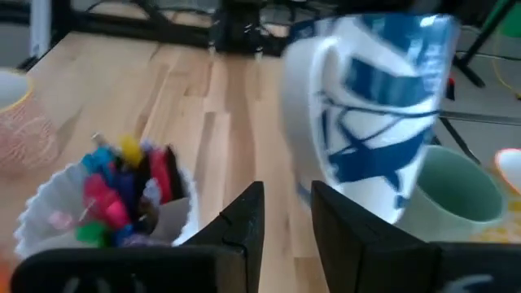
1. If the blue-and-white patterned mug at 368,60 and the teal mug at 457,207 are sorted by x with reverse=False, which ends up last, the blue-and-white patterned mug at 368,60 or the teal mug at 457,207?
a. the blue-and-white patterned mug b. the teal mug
b. the teal mug
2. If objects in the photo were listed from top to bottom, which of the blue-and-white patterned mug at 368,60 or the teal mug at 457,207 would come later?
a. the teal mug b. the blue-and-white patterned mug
a. the teal mug
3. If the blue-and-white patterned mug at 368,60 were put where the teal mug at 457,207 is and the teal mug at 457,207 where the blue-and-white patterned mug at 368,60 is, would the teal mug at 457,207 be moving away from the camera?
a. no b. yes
a. no
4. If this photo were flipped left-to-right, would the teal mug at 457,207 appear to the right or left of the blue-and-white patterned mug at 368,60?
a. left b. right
a. left
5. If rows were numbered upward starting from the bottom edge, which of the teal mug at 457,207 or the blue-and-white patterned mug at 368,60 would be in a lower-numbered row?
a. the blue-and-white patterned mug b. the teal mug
b. the teal mug
